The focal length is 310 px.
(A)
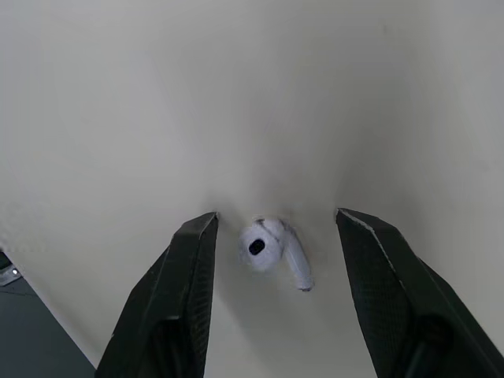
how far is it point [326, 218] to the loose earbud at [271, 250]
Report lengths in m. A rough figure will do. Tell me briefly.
approx 0.02 meters
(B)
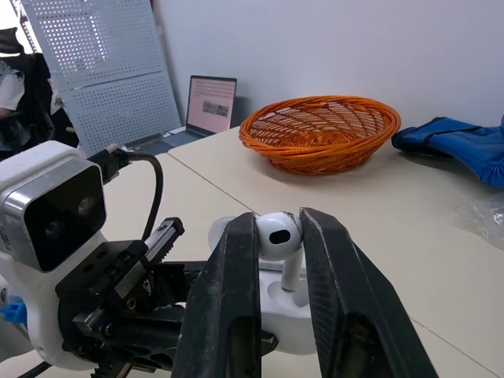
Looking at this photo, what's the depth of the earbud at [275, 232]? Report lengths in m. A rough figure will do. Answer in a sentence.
The depth is 0.10 meters.
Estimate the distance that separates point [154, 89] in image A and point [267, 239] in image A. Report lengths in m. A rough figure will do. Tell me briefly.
Roughly 0.06 meters.
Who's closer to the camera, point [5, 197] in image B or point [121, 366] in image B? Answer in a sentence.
Point [5, 197] in image B sits closer.
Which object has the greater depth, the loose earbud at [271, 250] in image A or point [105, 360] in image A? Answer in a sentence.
The loose earbud at [271, 250] in image A is more distant.
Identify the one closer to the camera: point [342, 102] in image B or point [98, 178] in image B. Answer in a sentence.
Point [98, 178] in image B is closest.
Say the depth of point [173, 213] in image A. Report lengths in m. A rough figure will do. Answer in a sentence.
The camera is 0.10 meters from point [173, 213] in image A.
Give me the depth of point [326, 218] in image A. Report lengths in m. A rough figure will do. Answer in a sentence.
I'd estimate 0.10 meters.
